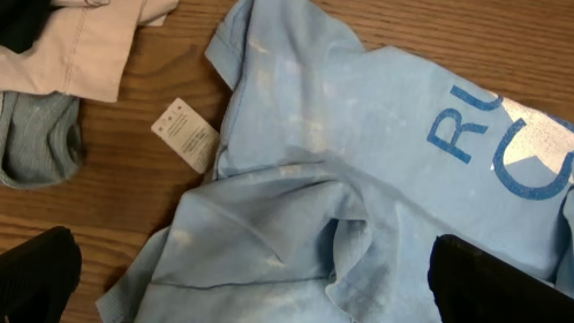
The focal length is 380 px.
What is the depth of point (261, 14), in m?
0.21
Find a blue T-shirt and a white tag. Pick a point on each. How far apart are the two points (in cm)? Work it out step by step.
Blue T-shirt: at (380, 157), depth ~ 24.0 cm
White tag: at (186, 132), depth ~ 23.4 cm
Difference in the image plane ~ 12.5 cm
Depth difference = 24.0 - 23.4 = 0.6 cm
Straight-line distance = sqrt(difference in the image plane**2 + depth difference**2) = sqrt(12.5**2 + 0.6**2) = 12.5 cm
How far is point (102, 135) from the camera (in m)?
0.23
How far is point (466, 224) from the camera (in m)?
0.24
